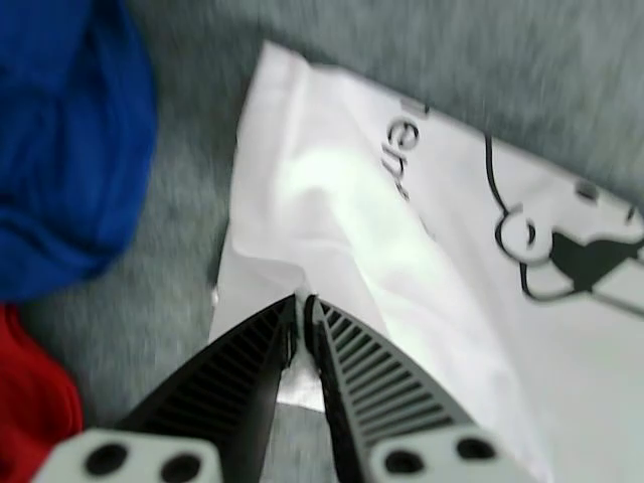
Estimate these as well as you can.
[INFO] camera range to the blue shirt @ x=60, y=141: 0.187 m
[INFO] the white shirt @ x=403, y=231 depth value: 0.192 m
[INFO] sensor-to-point x=474, y=69 distance: 0.190 m
[INFO] depth of point x=110, y=415: 0.218 m
[INFO] the blue shirt @ x=60, y=141 to the white shirt @ x=403, y=231 straight line: 0.146 m
